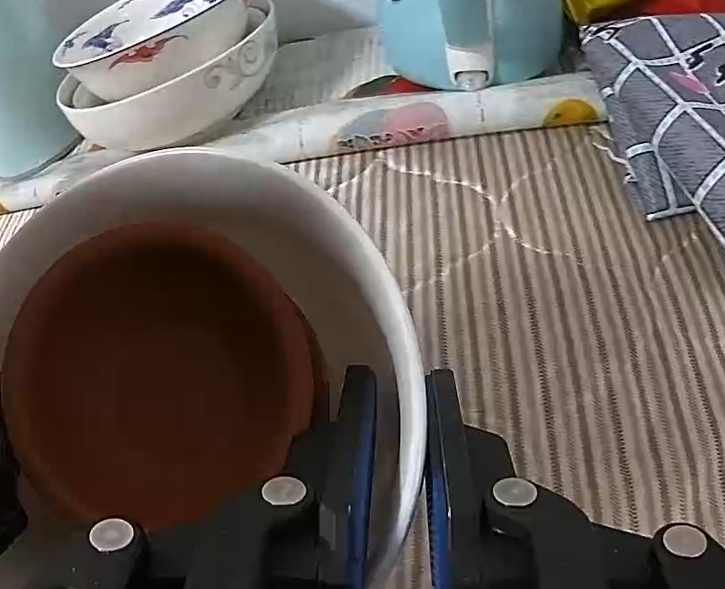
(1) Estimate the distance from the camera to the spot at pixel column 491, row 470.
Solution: 3.4 in
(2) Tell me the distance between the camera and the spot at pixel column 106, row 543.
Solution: 2.7 in
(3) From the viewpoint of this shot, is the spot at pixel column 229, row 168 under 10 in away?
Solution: yes
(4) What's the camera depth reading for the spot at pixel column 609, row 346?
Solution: 10.1 in
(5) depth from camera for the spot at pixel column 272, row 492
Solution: 3.2 in
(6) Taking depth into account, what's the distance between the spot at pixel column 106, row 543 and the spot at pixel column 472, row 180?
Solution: 12.2 in
